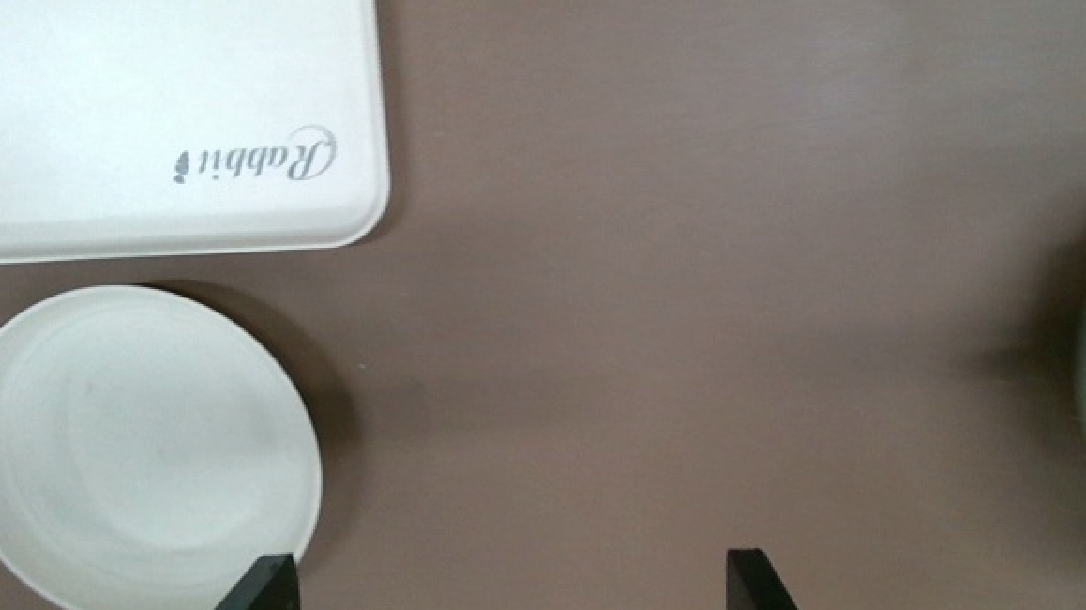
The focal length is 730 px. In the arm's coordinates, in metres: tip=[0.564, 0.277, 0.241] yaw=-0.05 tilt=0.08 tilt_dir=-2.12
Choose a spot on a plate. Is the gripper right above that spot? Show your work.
Plate: at (137, 451)
Going straight down, the gripper lands at: (554, 327)
Offset right in the picture ≈ -0.241 m
Offset up in the picture ≈ -0.072 m
Picture right, in the arm's axes = (cos(yaw), sin(yaw)) = (cos(-0.05), sin(-0.05)) = (0.999, -0.050)
Picture up, in the arm's axes = (-sin(yaw), cos(yaw)) = (0.050, 0.999)
Move = offset right × picture right + offset up × picture up = -0.241 × (0.999, -0.050) + (-0.072) × (0.050, 0.999) = (-0.244, -0.060) m
New position = tip + move = (0.564, 0.277) + (-0.244, -0.060) = (0.320, 0.217) m
Length of the move = √((-0.244)² + (-0.060)²) = 0.251 m
Lined up (within 0.02 m)? 0.251 ≥ 0.02, so no
